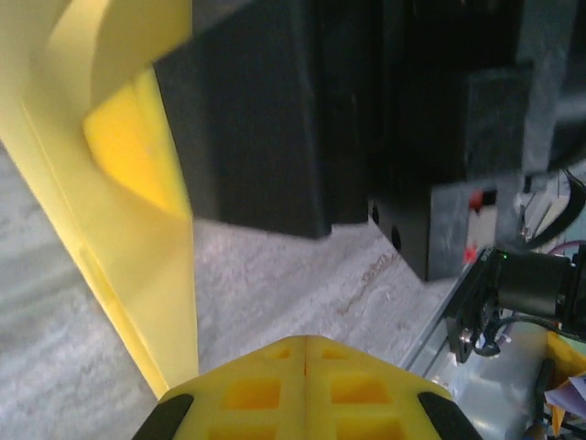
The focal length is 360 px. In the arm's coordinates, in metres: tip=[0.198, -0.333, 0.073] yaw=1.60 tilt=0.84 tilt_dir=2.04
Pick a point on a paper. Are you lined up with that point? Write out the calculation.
Paper: at (138, 266)
Where the gripper would land if lowered straight down: (189, 299)
Error right in the image: about -0.019 m
Error up in the image: about 0.017 m
Image right, in the arm's axes = (cos(yaw), sin(yaw)) = (cos(1.60), sin(1.60)) = (-0.029, 1.000)
Image up, in the arm's axes = (-sin(yaw), cos(yaw)) = (-1.000, -0.029)
Move = error right * image right + error up * image up = -0.019 * (-0.029, 1.000) + 0.017 * (-1.000, -0.029) = (-0.016, -0.019) m
Target = tip + move = (0.198, -0.333) + (-0.016, -0.019) = (0.182, -0.352) m
Length of the move = sqrt((-0.016)^2 + (-0.019)^2) = 0.025 m
Lined up (within 0.02 m)? 0.025 >= 0.02, so no
